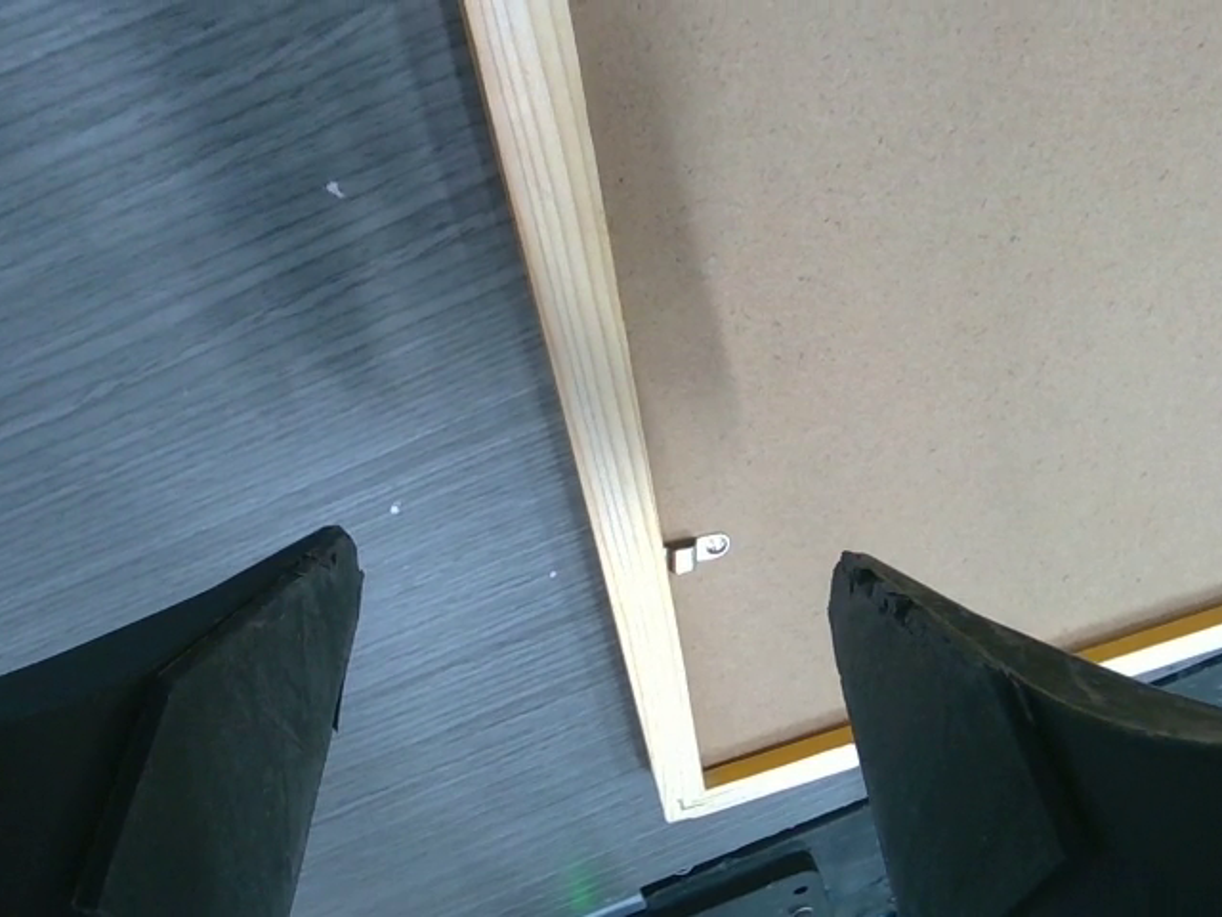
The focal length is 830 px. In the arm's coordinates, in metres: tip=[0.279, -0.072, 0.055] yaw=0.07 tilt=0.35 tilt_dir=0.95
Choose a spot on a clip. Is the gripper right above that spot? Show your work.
Clip: at (699, 553)
Spot straight below the gripper: (553, 429)
Offset right in the image ≈ 0.038 m
Offset up in the image ≈ -0.046 m
Image right, in the arm's axes = (cos(yaw), sin(yaw)) = (cos(0.07), sin(0.07)) = (0.998, 0.070)
Image up, in the arm's axes = (-sin(yaw), cos(yaw)) = (-0.070, 0.998)
Move = offset right × image right + offset up × image up = 0.038 × (0.998, 0.070) + (-0.046) × (-0.070, 0.998) = (0.041, -0.043) m
Target = tip + move = (0.279, -0.072) + (0.041, -0.043) = (0.320, -0.115) m
Distance to move = √(0.041² + (-0.043)²) = 0.059 m
Lined up (within 0.02 m)? 0.059 ≥ 0.02, so no
